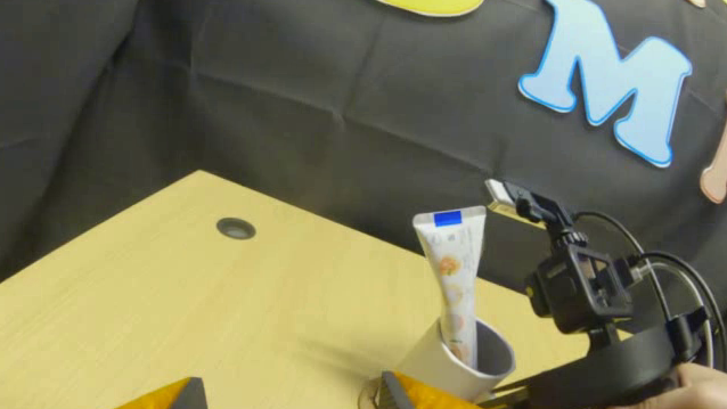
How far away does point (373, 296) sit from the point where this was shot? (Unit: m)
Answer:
0.508
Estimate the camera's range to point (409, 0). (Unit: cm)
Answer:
65.9
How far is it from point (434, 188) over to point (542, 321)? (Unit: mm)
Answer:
385
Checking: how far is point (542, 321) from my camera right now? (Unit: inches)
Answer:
24.9
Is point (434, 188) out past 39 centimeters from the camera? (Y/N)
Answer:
Y
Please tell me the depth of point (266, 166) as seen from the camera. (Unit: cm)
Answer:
77.2
